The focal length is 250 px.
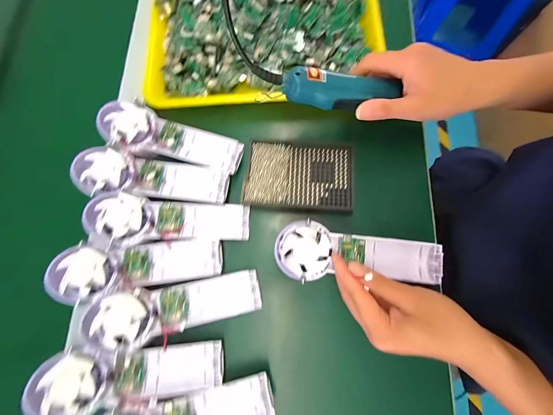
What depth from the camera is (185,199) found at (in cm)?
31.0

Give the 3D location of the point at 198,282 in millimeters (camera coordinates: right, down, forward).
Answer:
(-88, 85, 290)

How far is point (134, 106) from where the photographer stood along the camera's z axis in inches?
12.67

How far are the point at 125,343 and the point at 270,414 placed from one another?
16.2 centimetres

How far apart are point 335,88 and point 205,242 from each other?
0.227m

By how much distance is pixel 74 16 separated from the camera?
29.97 inches

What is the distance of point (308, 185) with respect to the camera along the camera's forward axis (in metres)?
0.325

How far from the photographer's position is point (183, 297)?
0.284 meters

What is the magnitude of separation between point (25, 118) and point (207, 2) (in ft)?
2.899

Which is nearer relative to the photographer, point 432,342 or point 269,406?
point 432,342

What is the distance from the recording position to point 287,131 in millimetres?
382

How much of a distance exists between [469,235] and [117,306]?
418mm

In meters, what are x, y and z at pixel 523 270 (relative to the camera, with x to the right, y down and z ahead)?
(0.268, 0.068, 0.276)

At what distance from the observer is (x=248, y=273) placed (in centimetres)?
29.7

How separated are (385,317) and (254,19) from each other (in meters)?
0.398

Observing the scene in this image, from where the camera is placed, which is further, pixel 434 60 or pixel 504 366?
pixel 434 60

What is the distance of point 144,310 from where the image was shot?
272 mm

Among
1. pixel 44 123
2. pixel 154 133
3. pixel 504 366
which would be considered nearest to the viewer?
pixel 504 366

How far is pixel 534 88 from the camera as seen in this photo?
0.865ft

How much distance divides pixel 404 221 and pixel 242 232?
218mm

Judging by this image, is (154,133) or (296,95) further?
(154,133)

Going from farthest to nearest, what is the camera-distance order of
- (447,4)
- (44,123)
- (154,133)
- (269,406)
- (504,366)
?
(447,4)
(44,123)
(154,133)
(269,406)
(504,366)

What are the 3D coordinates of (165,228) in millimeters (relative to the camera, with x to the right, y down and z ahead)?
(-130, 25, 297)
